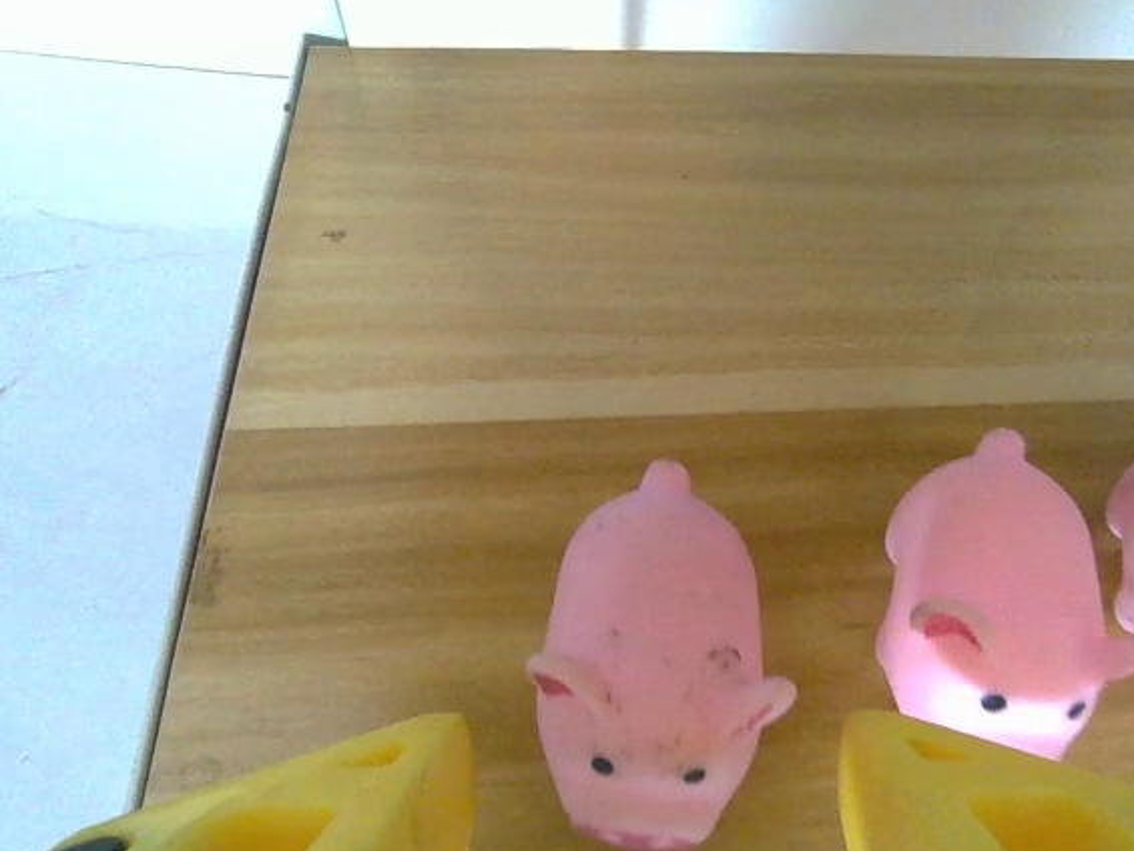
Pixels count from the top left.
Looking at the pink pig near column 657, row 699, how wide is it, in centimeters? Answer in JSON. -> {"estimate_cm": 3}
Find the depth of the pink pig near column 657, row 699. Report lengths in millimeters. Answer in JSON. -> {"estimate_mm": 96}
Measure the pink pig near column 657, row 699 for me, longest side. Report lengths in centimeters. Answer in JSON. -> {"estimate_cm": 5}
